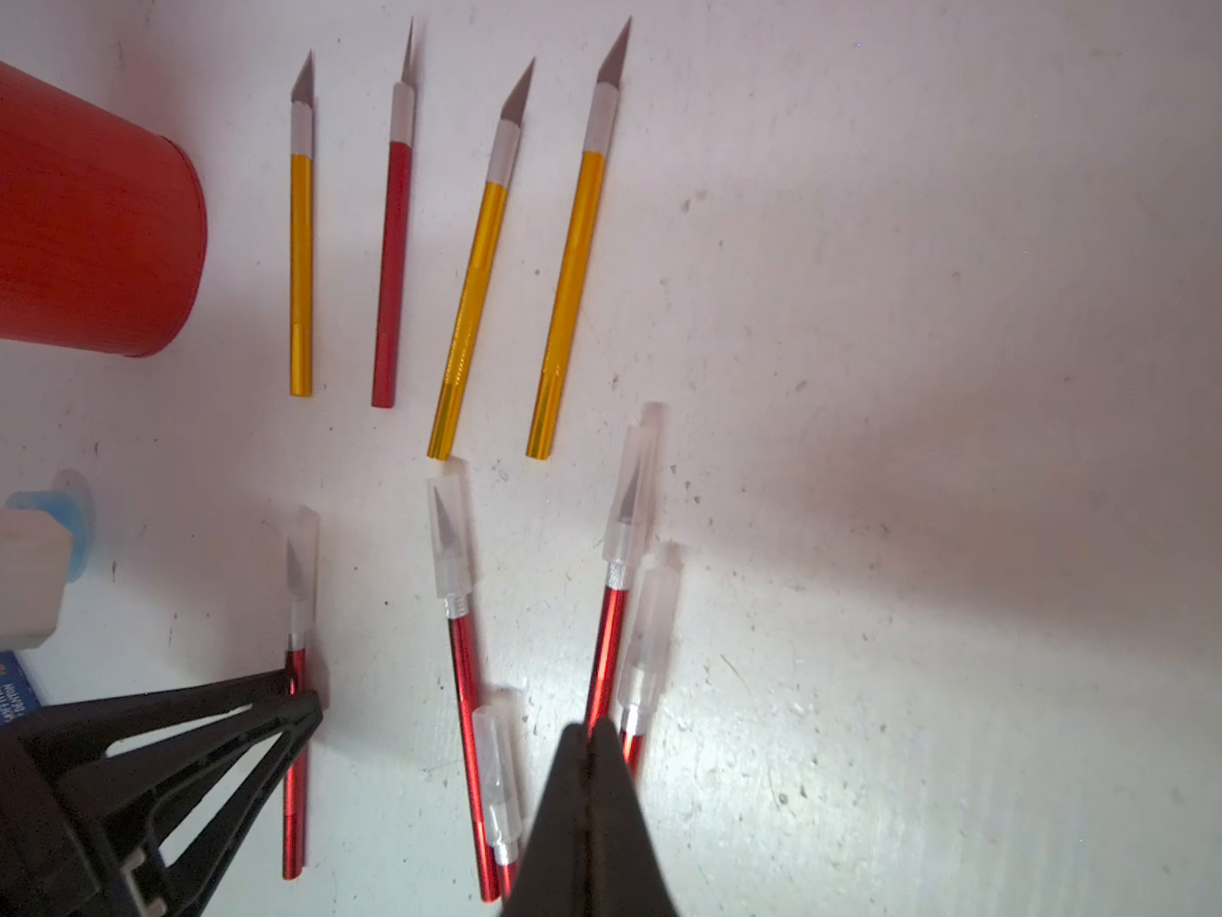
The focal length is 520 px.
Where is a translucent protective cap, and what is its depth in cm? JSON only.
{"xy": [493, 751], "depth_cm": 18.0}
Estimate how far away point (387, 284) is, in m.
0.199
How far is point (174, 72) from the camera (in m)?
0.259
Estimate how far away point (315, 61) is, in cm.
22.3
